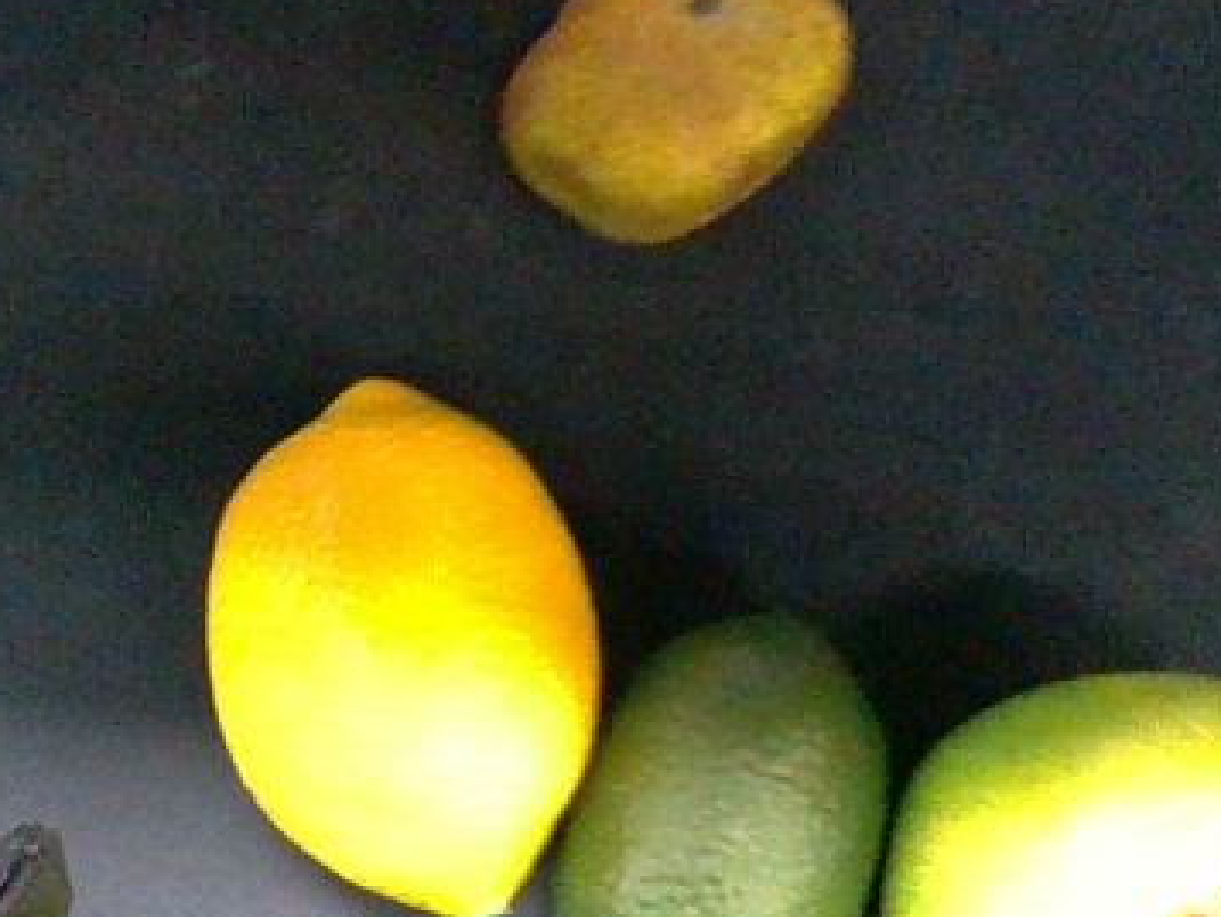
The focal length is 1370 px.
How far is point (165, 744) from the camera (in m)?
0.256
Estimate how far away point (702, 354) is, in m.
0.282
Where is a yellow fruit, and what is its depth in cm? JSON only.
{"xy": [405, 627], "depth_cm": 20.4}
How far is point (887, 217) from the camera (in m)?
0.295
